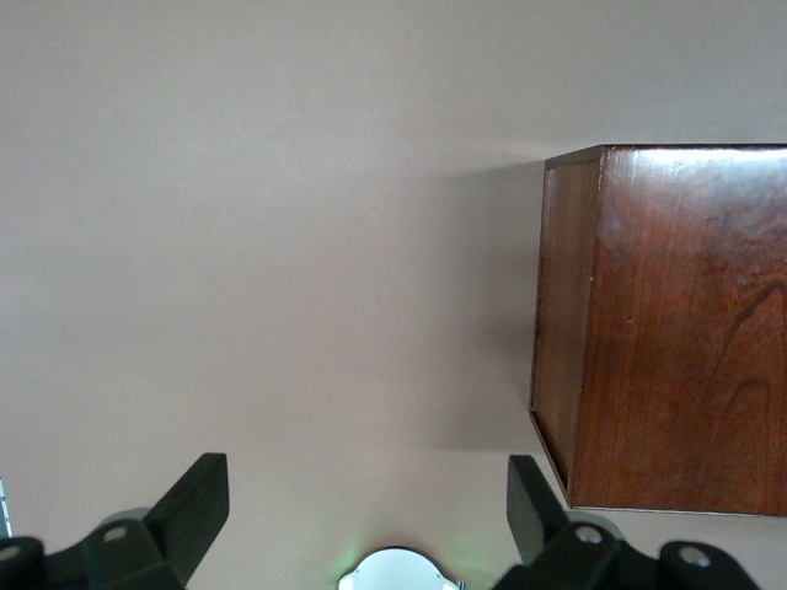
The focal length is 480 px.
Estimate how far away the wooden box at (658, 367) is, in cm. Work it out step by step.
Physical size ≈ 34.0 cm
Endpoints: (658, 145), (658, 509)
Size in pixels = 509 − 145 = 364 px
Distance from the camera = focal length × physical size / size in pixels = 480 × 34.0 / 364 = 44.8 cm
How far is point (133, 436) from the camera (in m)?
0.723
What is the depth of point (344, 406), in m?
0.688
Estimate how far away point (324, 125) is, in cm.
60.7
